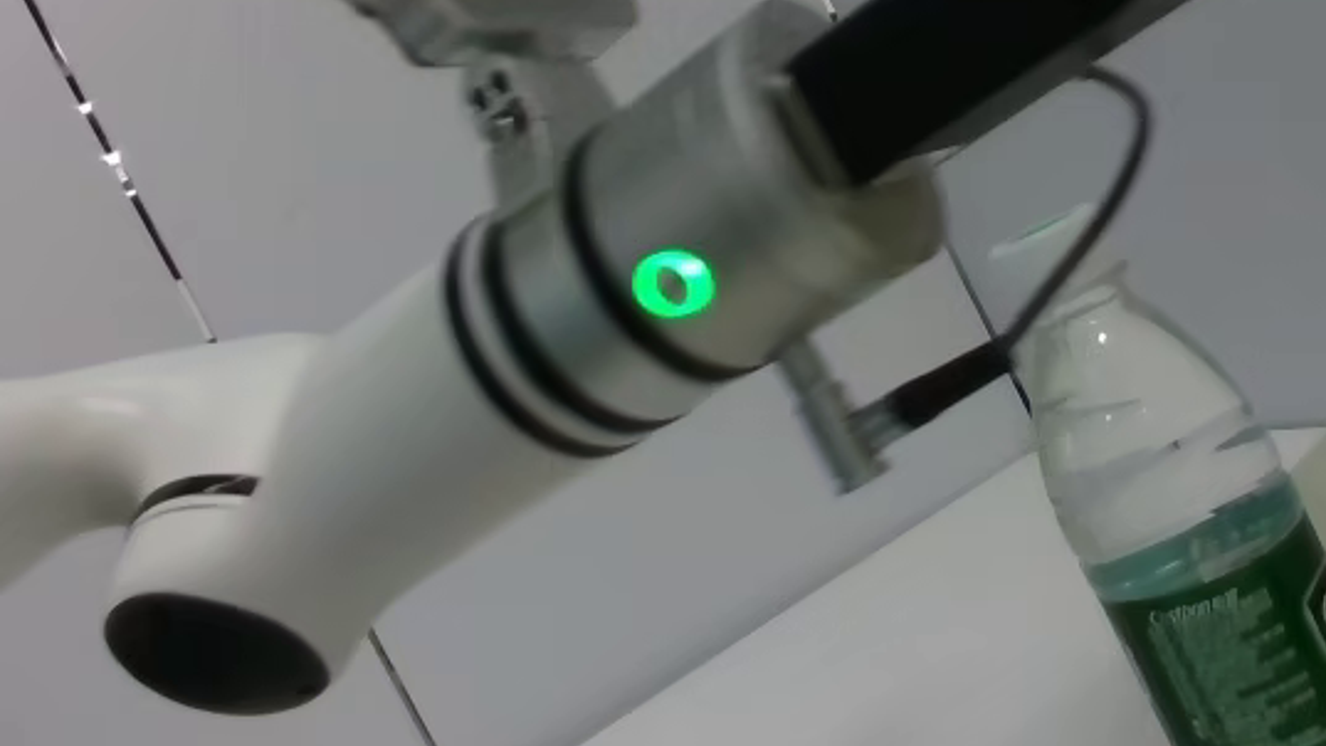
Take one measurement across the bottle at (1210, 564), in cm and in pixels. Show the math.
True span ≈ 5.6 cm
Edge pixels: (1108, 615), (1306, 518)
Span in pixels = sqrt((1306 - 1108)^2 + (615 - 518)^2) = 220 px
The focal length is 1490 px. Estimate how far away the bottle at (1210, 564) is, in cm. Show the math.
Distance from the camera = focal length * true span / span in pixels = 1490 * 5.6 / 220 = 37.9 cm
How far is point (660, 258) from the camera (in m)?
0.29
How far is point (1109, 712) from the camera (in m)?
0.53
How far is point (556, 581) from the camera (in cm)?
82.0
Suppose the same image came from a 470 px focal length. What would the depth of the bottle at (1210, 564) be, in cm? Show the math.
Distance from the camera = focal length * true span / span in pixels = 470 * 5.6 / 220 = 12.0 cm
